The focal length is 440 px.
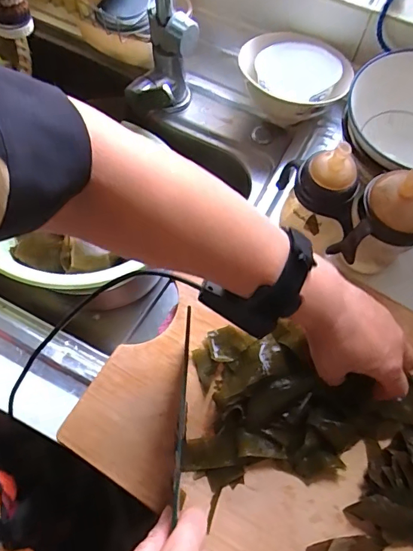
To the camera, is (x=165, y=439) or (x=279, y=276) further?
(x=165, y=439)

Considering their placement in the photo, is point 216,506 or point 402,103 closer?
point 216,506

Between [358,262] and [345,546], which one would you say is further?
[358,262]

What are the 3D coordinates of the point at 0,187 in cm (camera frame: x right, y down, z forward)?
(-8.7, -3.7, 18.4)

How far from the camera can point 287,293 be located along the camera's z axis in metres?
0.317

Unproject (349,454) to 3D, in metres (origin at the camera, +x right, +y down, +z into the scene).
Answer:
(0.141, 0.177, 0.431)

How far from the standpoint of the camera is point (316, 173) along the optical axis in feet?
1.428

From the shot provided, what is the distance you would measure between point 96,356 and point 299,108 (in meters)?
0.390

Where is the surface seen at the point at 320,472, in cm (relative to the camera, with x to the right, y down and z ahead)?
(11.0, 19.0, 42.1)

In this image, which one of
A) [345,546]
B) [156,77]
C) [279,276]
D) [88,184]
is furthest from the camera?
[156,77]

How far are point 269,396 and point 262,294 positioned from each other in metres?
0.150

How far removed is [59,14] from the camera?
2.171ft

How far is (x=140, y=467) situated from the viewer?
1.399 feet

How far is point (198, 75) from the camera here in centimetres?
64.9

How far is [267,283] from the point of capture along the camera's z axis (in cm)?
31.0

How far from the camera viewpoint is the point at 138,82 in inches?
22.11

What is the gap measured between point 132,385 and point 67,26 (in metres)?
0.572

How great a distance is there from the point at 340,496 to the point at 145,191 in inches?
13.90

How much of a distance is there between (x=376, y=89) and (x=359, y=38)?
101 mm

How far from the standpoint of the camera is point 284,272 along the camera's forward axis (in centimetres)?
30.9

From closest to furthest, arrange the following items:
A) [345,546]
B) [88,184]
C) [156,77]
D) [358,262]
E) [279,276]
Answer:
[88,184] → [279,276] → [345,546] → [358,262] → [156,77]

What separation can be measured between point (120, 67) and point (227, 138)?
21.1 cm

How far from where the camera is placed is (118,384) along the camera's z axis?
0.453 meters
